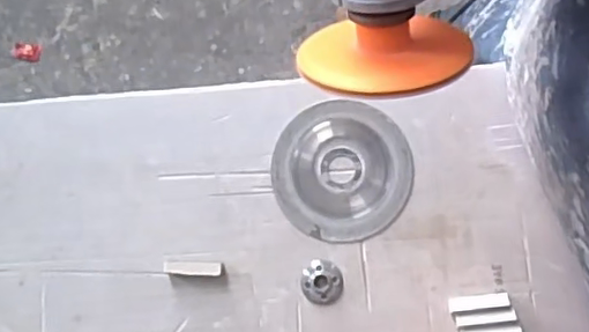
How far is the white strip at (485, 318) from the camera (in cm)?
43.9
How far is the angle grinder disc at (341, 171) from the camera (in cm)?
46.5
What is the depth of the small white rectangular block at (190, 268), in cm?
45.4
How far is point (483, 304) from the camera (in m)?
0.440
